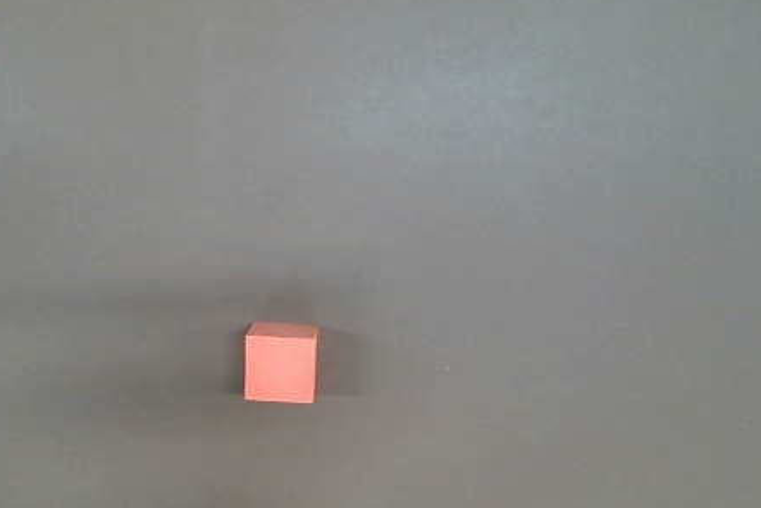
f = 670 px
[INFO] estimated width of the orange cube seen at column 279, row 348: 61 millimetres
